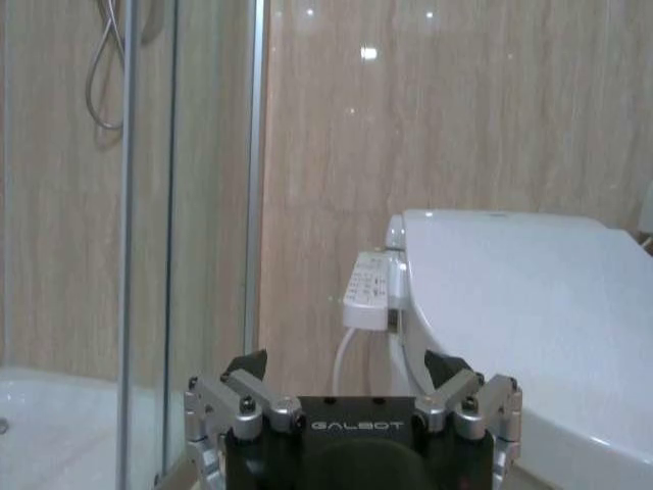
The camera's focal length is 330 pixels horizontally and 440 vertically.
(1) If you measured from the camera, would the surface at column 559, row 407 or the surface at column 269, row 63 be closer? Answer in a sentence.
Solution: The surface at column 559, row 407 sits closer.
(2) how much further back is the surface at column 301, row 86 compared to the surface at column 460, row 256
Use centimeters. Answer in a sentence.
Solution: The gap is 46.3 centimeters.
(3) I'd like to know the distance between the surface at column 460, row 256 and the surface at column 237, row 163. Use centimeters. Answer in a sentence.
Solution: My estimate is 72.3 centimeters.
